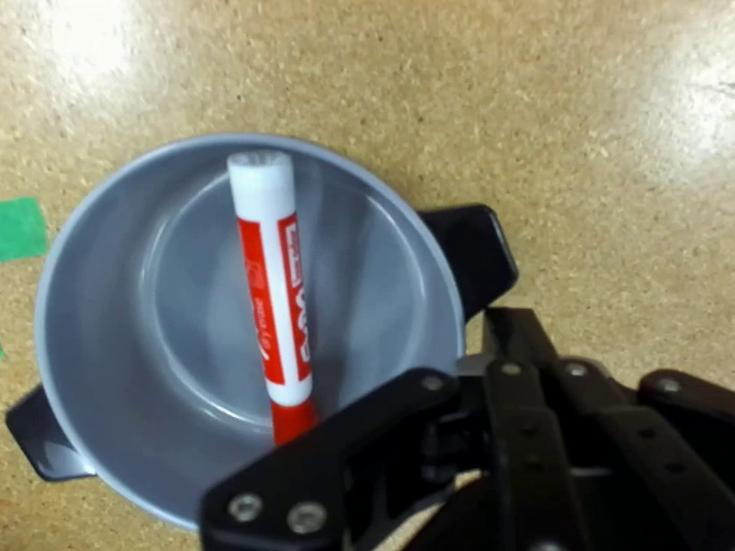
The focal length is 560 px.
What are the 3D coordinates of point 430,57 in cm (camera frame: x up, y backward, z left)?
(8.0, -20.5, -2.3)

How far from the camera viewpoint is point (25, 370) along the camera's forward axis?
0.245 meters

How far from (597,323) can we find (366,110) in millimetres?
125

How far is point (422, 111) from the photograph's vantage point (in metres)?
0.209

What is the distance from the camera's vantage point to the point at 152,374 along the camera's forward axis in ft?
0.715

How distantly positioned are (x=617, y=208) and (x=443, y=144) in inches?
2.87

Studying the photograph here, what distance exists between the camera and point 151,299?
8.61 inches

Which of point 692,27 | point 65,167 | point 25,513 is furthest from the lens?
point 25,513

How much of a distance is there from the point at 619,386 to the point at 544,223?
107 mm

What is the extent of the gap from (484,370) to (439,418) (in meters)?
0.018

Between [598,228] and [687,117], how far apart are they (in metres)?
0.052

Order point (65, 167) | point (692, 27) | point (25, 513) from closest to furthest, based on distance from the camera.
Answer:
1. point (692, 27)
2. point (65, 167)
3. point (25, 513)

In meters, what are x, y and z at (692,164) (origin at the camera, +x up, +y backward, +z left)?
(0.043, -0.208, -0.126)

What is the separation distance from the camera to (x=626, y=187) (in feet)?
0.693

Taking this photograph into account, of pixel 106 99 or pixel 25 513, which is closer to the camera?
pixel 106 99

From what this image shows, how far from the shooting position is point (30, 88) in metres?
0.217

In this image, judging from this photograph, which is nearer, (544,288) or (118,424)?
(118,424)

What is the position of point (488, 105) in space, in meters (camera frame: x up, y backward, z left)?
(0.063, -0.207, -0.045)

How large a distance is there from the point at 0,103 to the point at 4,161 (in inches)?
0.83

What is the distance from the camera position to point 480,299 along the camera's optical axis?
8.47 inches

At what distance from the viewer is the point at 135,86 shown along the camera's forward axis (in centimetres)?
21.4

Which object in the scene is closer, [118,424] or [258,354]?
[118,424]

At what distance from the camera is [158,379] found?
0.720ft
